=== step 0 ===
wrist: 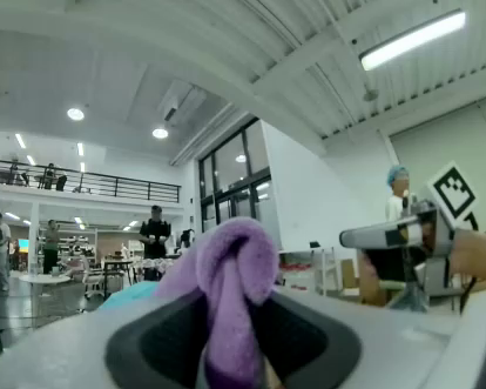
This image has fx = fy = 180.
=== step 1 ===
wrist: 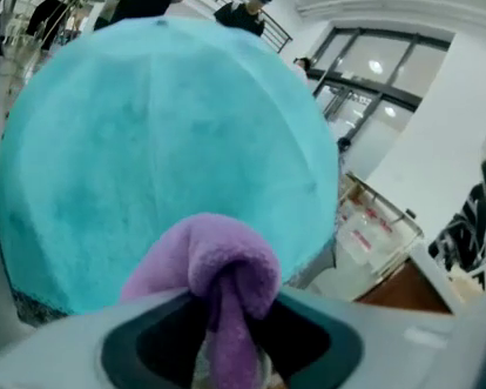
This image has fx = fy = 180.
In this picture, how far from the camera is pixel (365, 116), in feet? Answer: Its depth is about 10.5 feet.
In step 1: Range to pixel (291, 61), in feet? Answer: It's about 15.6 feet away.
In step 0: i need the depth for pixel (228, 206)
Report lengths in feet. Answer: 18.6 feet, roughly.
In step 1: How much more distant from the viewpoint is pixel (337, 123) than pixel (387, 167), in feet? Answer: 4.1 feet behind.
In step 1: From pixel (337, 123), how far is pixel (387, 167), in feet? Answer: ~5.7 feet
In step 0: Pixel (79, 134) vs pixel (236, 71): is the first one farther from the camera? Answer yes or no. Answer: Yes
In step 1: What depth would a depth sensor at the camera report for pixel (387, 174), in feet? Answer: The camera is 8.1 feet from pixel (387, 174).
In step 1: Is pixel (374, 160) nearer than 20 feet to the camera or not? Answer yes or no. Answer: Yes
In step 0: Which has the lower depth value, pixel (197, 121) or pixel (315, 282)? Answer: Pixel (315, 282) is nearer the lens.
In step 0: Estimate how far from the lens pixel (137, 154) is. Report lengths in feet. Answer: About 22.1 feet from the camera.
